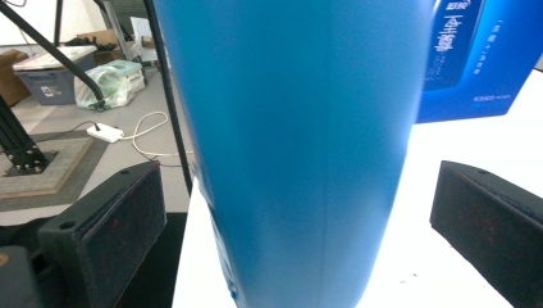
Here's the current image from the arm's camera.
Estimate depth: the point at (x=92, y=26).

Approximately 2.95 metres

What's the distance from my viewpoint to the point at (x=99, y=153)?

Approximately 1.61 metres

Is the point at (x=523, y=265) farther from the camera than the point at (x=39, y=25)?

No

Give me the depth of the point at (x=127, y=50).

Approximately 2.61 metres

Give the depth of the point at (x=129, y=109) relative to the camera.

Approximately 2.02 metres

